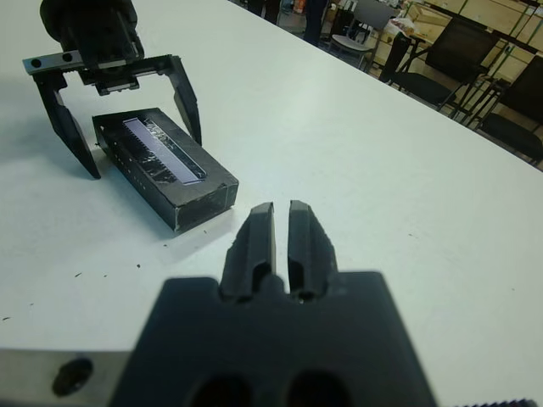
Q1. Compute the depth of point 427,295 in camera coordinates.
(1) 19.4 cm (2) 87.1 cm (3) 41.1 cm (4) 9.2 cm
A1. (1)

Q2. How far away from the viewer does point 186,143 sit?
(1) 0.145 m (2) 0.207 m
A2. (2)

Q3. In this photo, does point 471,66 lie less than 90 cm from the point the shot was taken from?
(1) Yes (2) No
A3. (2)

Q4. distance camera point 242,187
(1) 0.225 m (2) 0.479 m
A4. (1)

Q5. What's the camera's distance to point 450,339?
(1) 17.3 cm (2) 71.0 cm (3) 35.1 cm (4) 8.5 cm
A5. (1)

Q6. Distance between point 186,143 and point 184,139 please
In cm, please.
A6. 0.6 cm

